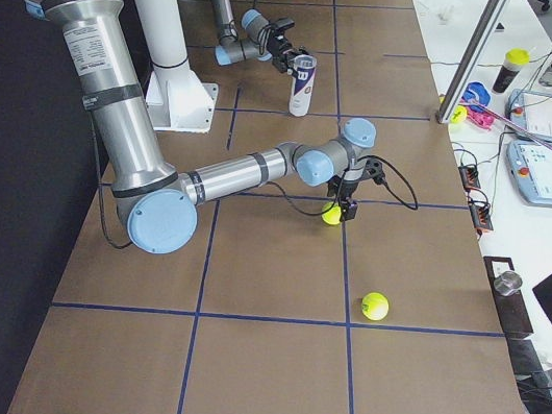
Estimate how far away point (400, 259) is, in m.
1.12
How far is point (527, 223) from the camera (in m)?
1.31
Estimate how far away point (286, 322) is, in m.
1.01
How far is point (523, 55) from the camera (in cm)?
156.4
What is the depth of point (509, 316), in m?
1.06
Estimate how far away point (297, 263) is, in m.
1.11
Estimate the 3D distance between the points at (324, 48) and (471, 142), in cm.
74.3
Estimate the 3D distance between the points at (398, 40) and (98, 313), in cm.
166.1
